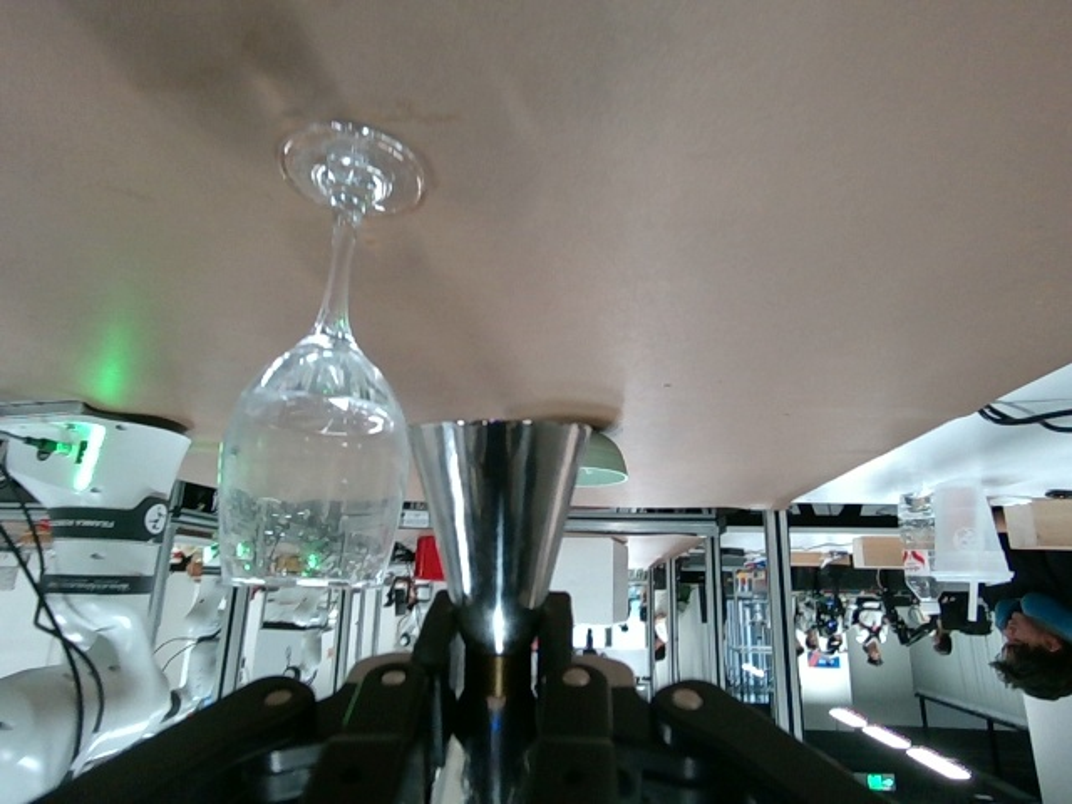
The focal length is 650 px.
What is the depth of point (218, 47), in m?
0.246
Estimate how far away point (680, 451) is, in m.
0.902
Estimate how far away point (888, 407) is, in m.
0.682
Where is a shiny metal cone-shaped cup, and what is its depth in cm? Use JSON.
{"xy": [499, 478], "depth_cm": 12.9}
